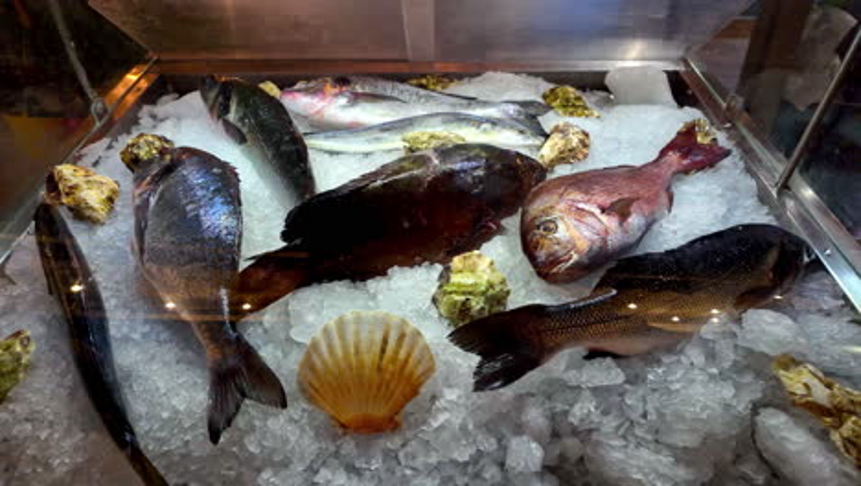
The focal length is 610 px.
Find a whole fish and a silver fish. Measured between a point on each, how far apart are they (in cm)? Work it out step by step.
Whole fish: at (641, 302), depth ≈ 59.3 cm
Silver fish: at (201, 269), depth ≈ 62.8 cm
Gap across the image ≈ 44.2 cm
Depth gap = 62.8 - 59.3 = 3.5 cm
Distance = sqrt(gap across the image^2 + depth gap^2) = sqrt(44.2^2 + 3.5^2) = 44.3 cm
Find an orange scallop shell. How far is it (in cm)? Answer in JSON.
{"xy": [365, 369], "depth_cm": 57.0}
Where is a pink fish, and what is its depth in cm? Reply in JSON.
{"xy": [608, 207], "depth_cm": 68.6}
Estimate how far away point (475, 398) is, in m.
0.57
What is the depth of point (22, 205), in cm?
75.7
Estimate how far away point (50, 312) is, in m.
0.62
